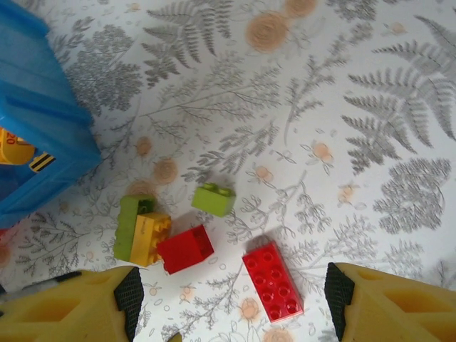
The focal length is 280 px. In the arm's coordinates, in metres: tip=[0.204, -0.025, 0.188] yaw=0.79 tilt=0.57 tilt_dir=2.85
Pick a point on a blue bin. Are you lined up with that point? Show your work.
Blue bin: pixel (40, 112)
Going straight down, the gripper lands at: (285, 219)
Error right in the image ≈ -0.215 m
Error up in the image ≈ 0.104 m
Image right, in the arm's axes = (cos(yaw), sin(yaw)) = (cos(0.79), sin(0.79)) = (0.704, 0.710)
Image up, in the arm's axes = (-sin(yaw), cos(yaw)) = (-0.710, 0.704)
Move = error right · image right + error up · image up = -0.215 · (0.704, 0.710) + 0.104 · (-0.710, 0.704) = (-0.225, -0.079) m
New position = tip + move = (0.204, -0.025) + (-0.225, -0.079) = (-0.021, -0.104) m
Distance to move = √((-0.225)² + (-0.079)²) = 0.238 m
Lined up (within 0.02 m)? 0.238 ≥ 0.02, so no
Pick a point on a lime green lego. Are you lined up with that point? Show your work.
Lime green lego: pixel (214, 199)
Going straight down, the gripper lands at: (285, 219)
Error right in the image ≈ -0.059 m
Error up in the image ≈ 0.020 m
Image right, in the arm's axes = (cos(yaw), sin(yaw)) = (cos(0.79), sin(0.79)) = (0.704, 0.710)
Image up, in the arm's axes = (-sin(yaw), cos(yaw)) = (-0.710, 0.704)
Move = error right · image right + error up · image up = -0.059 · (0.704, 0.710) + 0.020 · (-0.710, 0.704) = (-0.056, -0.028) m
New position = tip + move = (0.204, -0.025) + (-0.056, -0.028) = (0.148, -0.053) m
Distance to move = √((-0.056)² + (-0.028)²) = 0.063 m
Lined up (within 0.02 m)? 0.063 ≥ 0.02, so no
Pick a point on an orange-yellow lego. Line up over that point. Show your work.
Orange-yellow lego: pixel (152, 227)
Going straight down, the gripper lands at: (285, 219)
Error right in the image ≈ -0.122 m
Error up in the image ≈ -0.007 m
Image right, in the arm's axes = (cos(yaw), sin(yaw)) = (cos(0.79), sin(0.79)) = (0.704, 0.710)
Image up, in the arm's axes = (-sin(yaw), cos(yaw)) = (-0.710, 0.704)
Move = error right · image right + error up · image up = -0.122 · (0.704, 0.710) + (-0.007) · (-0.710, 0.704) = (-0.081, -0.092) m
New position = tip + move = (0.204, -0.025) + (-0.081, -0.092) = (0.123, -0.117) m
Distance to move = √((-0.081)² + (-0.092)²) = 0.123 m
Lined up to begin with (within 0.02 m)? 0.123 ≥ 0.02, so no
